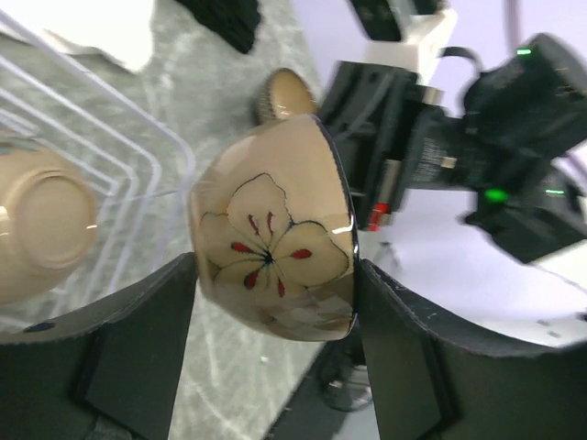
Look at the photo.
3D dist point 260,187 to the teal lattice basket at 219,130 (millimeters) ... Not found
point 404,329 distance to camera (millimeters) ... 82
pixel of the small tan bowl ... 284,92
